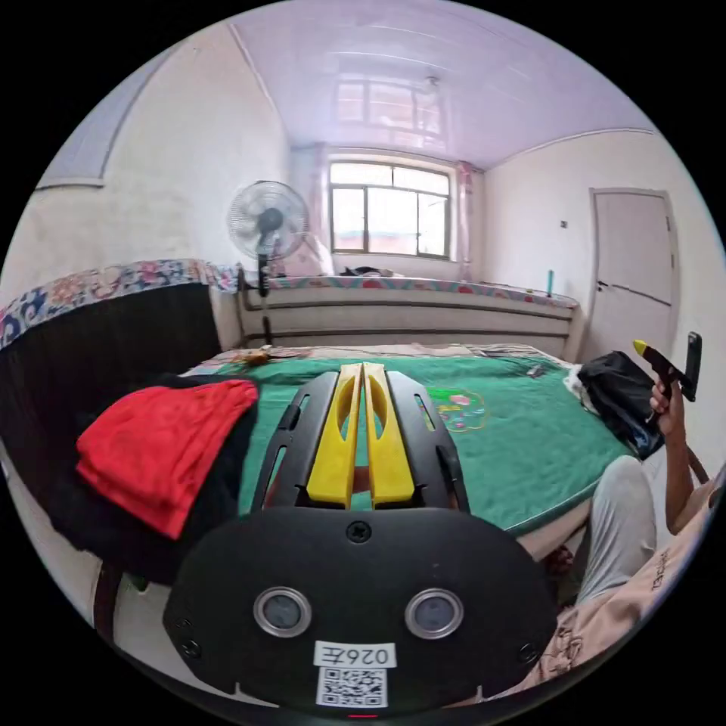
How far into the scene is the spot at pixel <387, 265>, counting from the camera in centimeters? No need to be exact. Roughly 330 centimetres
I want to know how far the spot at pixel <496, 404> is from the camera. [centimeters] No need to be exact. Roughly 61 centimetres
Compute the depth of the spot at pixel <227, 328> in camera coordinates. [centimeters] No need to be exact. Roughly 132 centimetres
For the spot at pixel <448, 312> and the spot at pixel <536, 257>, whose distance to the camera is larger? The spot at pixel <536, 257>
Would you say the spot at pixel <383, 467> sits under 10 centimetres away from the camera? Yes
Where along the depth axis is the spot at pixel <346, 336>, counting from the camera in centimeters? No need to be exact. Roughly 172 centimetres
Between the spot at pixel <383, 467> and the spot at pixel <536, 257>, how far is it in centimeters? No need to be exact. Roughly 359 centimetres
